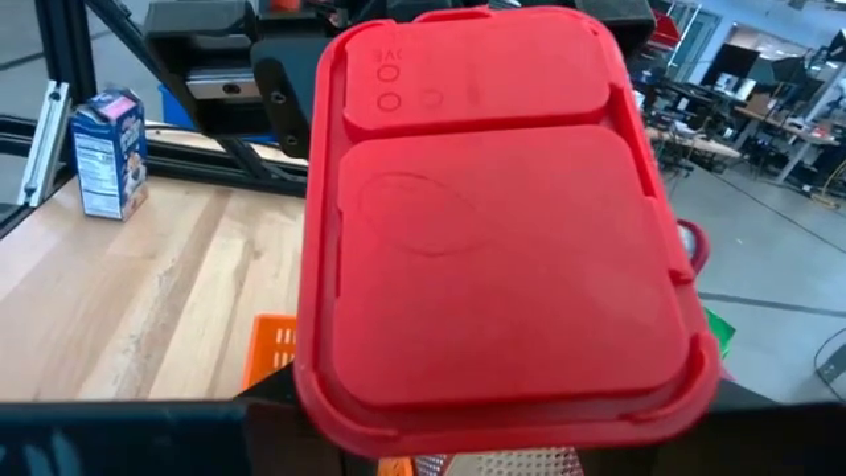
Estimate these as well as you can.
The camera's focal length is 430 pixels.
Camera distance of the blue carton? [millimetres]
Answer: 438
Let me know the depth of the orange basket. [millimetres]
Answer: 366
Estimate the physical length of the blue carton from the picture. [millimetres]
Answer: 137
